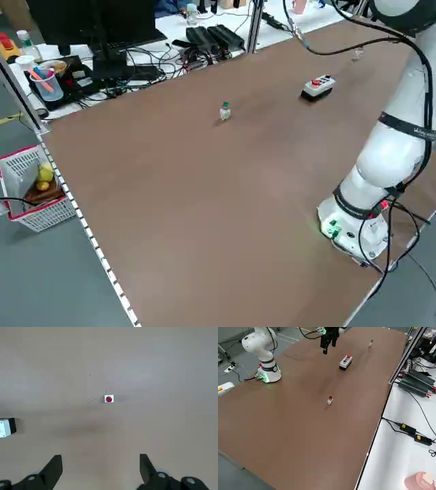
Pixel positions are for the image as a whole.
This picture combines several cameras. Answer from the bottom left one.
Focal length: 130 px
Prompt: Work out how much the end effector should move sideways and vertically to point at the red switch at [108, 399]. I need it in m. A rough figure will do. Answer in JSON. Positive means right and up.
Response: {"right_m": 0.00, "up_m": 0.05}

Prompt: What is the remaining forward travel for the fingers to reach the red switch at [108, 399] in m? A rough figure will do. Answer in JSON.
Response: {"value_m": 0.37}

